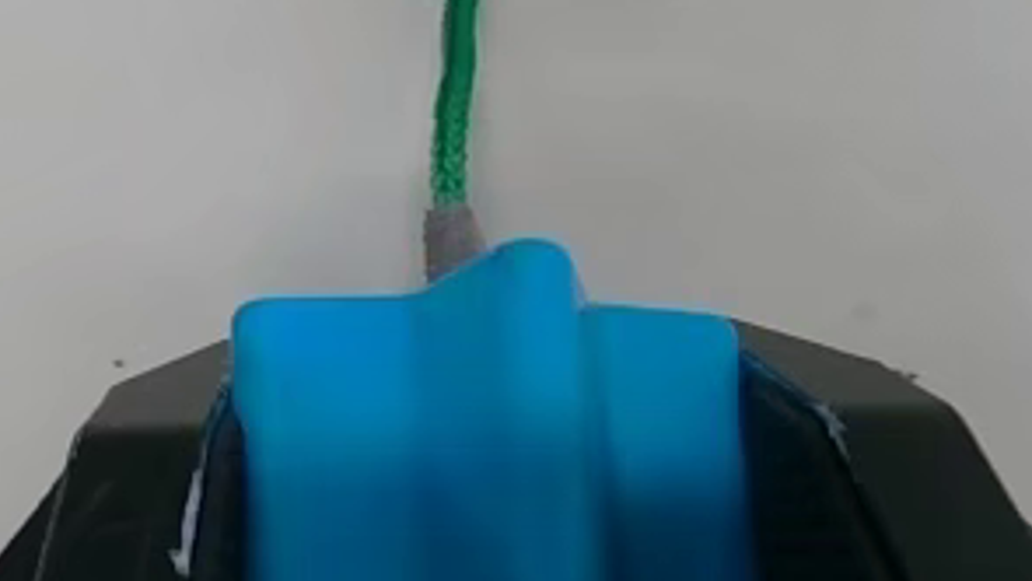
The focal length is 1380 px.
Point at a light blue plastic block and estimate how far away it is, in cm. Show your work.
Location: (498, 523)
Opposite edges: (251, 525), (743, 507)
Size in the image = sqrt((743 - 251)^2 + (525 - 507)^2) = 492 px
True size ≈ 2.9 cm
Distance from the camera = focal length * true size / size in the image = 1380 * 2.9 / 492 = 8.1 cm
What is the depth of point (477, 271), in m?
0.082
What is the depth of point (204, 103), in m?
0.111
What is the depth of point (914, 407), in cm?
7.7
